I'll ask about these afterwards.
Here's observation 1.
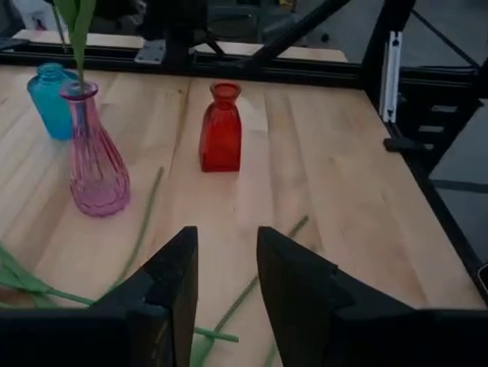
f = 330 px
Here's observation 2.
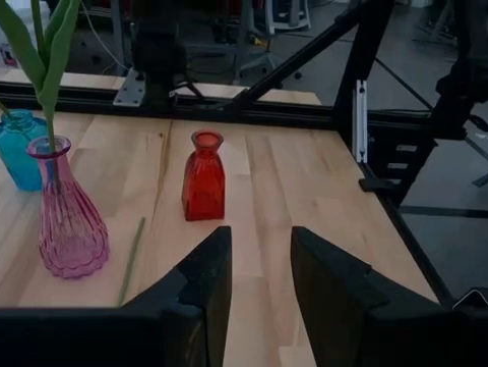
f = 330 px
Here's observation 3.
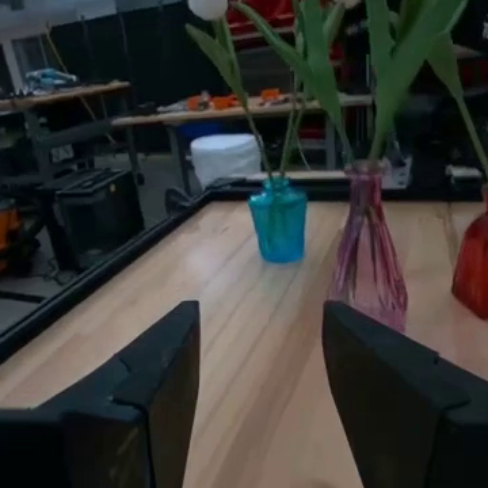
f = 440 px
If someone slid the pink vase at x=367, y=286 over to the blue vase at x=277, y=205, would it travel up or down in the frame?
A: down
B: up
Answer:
B
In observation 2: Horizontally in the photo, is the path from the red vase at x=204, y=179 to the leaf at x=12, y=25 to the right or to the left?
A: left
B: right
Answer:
A
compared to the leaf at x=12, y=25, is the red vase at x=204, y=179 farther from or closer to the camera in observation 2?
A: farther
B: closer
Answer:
A
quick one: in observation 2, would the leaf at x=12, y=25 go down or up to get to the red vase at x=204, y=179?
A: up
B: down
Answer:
B
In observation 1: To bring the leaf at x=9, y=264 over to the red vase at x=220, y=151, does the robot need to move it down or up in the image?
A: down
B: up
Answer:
B
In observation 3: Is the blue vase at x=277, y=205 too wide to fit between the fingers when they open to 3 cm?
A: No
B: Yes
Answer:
B
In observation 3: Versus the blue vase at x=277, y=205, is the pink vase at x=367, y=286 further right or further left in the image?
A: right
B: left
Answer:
A
